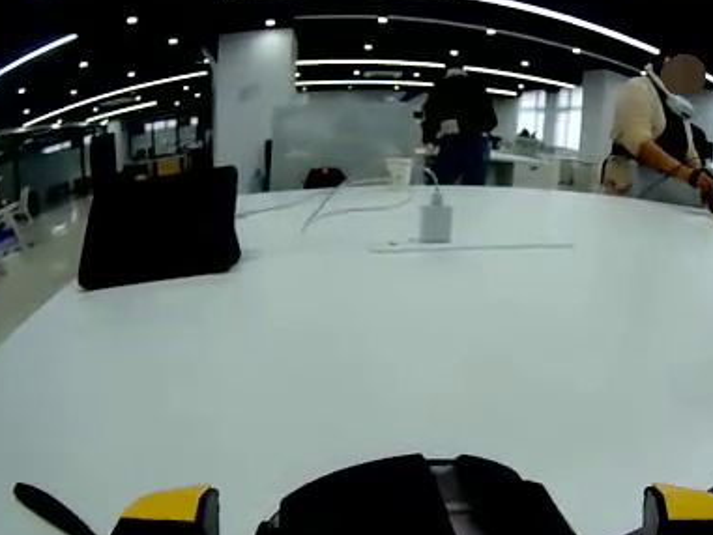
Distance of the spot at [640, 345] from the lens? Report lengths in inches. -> 10.3 inches
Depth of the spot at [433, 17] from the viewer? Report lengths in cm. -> 428.0 centimeters
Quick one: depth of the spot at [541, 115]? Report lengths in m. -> 5.250 meters
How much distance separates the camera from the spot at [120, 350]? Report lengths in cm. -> 29.8 centimeters
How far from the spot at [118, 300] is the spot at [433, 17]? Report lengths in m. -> 5.166 meters
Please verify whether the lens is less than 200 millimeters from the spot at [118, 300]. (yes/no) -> No
